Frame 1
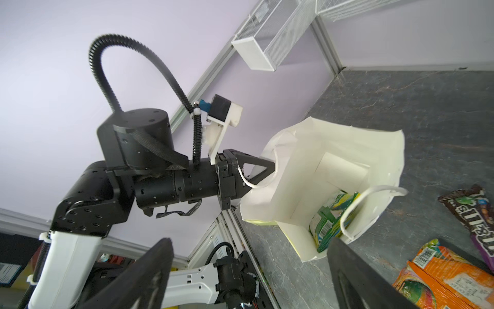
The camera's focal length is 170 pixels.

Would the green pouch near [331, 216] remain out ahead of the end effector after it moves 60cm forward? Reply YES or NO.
NO

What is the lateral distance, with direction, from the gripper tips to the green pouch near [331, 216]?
20.4cm to the right

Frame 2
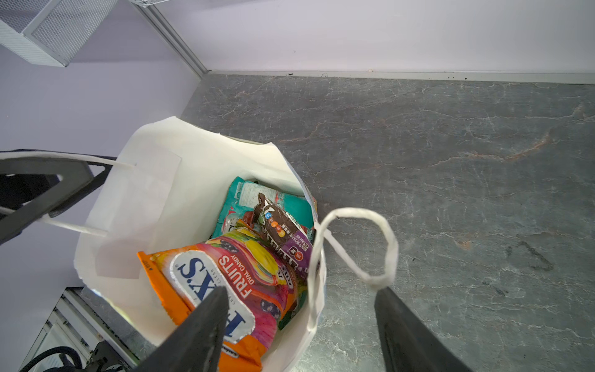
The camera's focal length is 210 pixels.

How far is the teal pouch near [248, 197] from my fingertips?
22.1cm

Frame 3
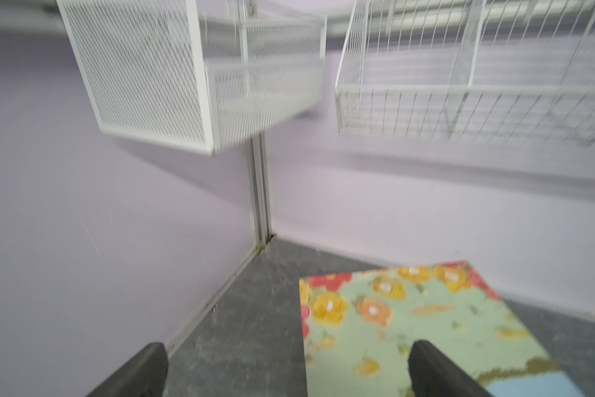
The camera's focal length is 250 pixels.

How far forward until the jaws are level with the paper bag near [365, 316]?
12.5cm

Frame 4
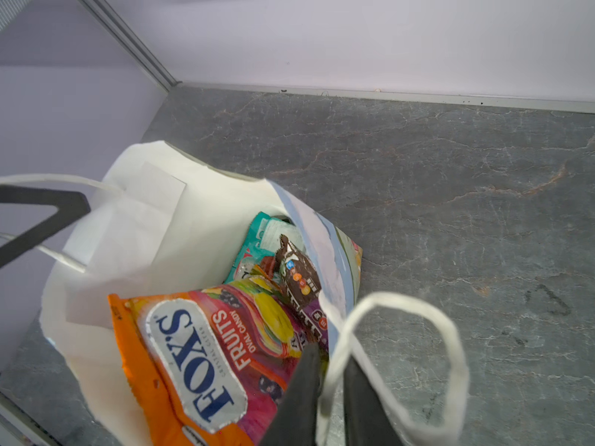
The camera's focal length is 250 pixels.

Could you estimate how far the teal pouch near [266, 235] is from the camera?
26.4cm

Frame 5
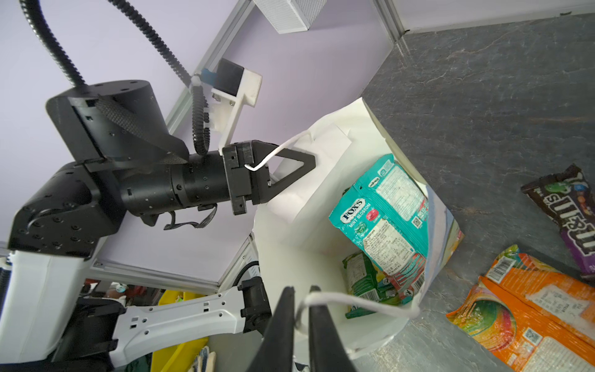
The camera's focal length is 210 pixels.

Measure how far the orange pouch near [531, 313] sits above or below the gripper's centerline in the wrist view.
14.3cm down

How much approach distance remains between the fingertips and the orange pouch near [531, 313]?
8.9cm

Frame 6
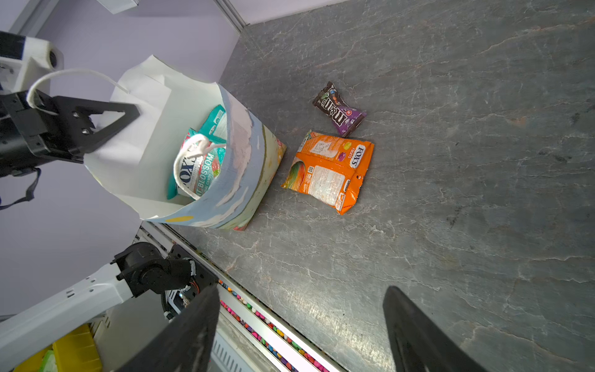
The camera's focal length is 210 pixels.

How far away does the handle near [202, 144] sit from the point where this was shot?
34.4cm

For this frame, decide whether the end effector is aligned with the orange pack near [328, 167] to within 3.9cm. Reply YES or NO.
NO

